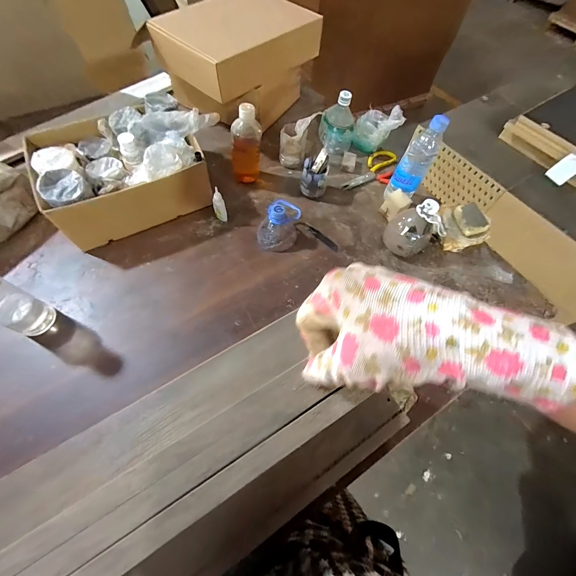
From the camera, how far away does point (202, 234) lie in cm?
64.4

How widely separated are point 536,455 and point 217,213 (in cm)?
144.8

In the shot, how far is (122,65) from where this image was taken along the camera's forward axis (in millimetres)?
1260

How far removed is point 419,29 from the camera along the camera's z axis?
1.71 metres

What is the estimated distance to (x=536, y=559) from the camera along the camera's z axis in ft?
3.31

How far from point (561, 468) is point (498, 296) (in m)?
0.93

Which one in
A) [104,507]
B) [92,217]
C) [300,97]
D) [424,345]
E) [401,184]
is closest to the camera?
[424,345]

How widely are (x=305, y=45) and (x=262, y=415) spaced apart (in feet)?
2.80

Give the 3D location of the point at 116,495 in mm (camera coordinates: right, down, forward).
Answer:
(-105, 128, 173)

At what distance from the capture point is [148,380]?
19.99 inches

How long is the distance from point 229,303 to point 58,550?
43.5 centimetres

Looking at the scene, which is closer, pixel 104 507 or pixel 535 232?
pixel 104 507

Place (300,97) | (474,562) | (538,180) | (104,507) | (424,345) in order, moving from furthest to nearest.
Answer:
1. (538,180)
2. (474,562)
3. (300,97)
4. (104,507)
5. (424,345)

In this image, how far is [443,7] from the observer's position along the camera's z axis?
63.94 inches

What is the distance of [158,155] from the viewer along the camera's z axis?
559 millimetres

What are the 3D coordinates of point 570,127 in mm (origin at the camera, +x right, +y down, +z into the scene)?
(1162, -658, 1160)

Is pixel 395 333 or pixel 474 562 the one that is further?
pixel 474 562

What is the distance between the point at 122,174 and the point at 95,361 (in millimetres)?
398

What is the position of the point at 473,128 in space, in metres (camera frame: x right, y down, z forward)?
(0.847, -0.730, 1.291)

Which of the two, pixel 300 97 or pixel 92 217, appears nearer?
pixel 92 217

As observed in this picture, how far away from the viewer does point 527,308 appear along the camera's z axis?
602 millimetres

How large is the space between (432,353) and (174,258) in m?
0.58

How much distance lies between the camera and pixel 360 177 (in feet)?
2.42
